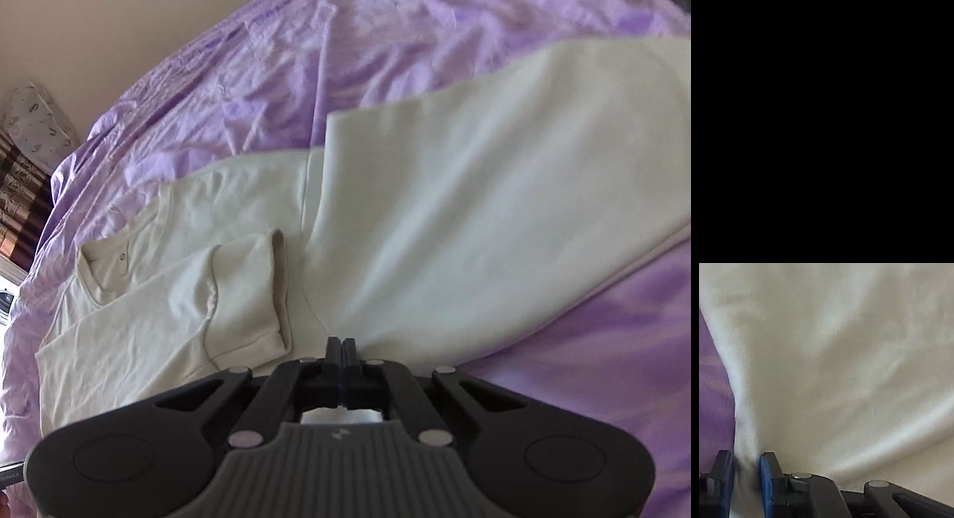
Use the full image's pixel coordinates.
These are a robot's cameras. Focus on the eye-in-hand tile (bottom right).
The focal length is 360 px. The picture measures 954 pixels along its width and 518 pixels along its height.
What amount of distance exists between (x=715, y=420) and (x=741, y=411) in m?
0.013

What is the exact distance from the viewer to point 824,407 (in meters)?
0.174

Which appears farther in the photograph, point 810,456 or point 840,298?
point 840,298

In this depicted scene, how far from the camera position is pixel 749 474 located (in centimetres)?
14.2

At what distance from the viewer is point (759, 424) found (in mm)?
157

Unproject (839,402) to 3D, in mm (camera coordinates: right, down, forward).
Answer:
(7, 6, 177)

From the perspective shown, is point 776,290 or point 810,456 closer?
point 810,456

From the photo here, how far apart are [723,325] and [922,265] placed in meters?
0.156

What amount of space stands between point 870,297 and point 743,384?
0.326 feet

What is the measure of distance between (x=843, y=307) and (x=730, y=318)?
67 millimetres

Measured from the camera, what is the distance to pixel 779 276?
19.3cm

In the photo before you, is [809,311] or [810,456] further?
[809,311]

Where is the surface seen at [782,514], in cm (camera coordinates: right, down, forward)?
(-1.2, 3.8, 10.2)

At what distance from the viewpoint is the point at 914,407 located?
7.54 inches

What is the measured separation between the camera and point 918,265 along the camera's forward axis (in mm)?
241

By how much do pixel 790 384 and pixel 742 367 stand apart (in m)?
0.025

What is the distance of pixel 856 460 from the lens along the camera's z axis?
170mm

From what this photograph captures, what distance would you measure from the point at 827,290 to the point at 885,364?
54 millimetres

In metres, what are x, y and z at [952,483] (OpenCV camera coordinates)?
(0.071, 0.050, 0.183)

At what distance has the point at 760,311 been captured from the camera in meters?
0.178

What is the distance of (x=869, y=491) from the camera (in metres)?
0.099
